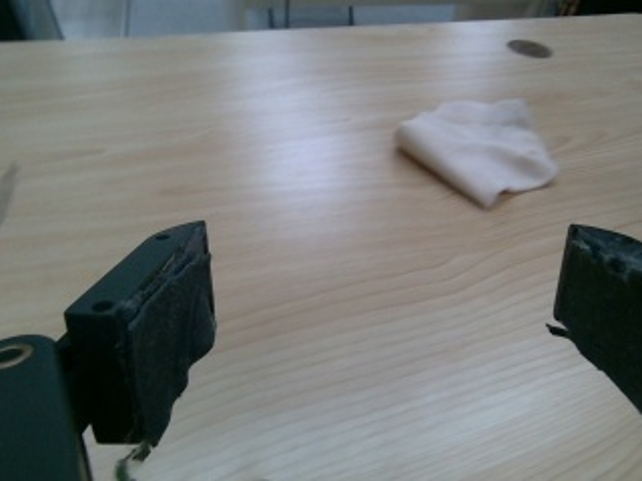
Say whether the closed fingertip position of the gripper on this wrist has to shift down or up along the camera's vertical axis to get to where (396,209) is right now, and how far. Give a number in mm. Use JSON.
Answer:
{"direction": "up", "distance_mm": 27}

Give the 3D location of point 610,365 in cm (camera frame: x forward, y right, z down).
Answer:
(7.9, 5.5, 2.4)

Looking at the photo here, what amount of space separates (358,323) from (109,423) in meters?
0.148

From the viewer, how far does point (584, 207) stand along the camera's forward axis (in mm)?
277

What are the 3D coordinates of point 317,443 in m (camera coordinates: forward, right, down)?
(0.169, -0.001, 0.079)

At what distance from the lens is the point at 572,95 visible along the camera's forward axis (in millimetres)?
391

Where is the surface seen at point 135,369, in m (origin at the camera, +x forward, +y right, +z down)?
(0.068, -0.028, 0.020)

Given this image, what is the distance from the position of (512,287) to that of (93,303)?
211mm

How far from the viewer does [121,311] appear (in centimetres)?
6.6

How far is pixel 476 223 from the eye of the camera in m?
0.261

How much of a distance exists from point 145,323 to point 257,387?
0.124 meters

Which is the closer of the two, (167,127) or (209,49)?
(167,127)

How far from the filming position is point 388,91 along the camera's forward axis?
376 millimetres

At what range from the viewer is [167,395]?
0.078 metres

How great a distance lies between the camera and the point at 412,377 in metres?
0.190

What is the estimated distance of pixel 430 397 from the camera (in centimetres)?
18.3

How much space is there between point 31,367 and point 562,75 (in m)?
0.491

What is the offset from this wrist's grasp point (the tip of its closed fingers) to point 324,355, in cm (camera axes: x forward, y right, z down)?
(8.3, -1.3, 4.4)

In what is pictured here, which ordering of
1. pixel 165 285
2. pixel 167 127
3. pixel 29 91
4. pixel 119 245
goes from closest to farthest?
pixel 165 285 < pixel 119 245 < pixel 167 127 < pixel 29 91

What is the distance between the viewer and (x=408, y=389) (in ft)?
0.609

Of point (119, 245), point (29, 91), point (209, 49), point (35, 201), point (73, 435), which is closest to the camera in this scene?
point (73, 435)

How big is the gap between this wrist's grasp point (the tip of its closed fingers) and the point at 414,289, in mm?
118

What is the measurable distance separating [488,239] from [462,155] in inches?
2.51

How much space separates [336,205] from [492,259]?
0.317ft

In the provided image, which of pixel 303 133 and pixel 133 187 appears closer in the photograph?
pixel 133 187

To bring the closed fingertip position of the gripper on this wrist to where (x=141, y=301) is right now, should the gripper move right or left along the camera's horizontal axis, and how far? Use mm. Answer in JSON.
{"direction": "left", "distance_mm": 43}

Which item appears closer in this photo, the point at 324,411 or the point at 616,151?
the point at 324,411
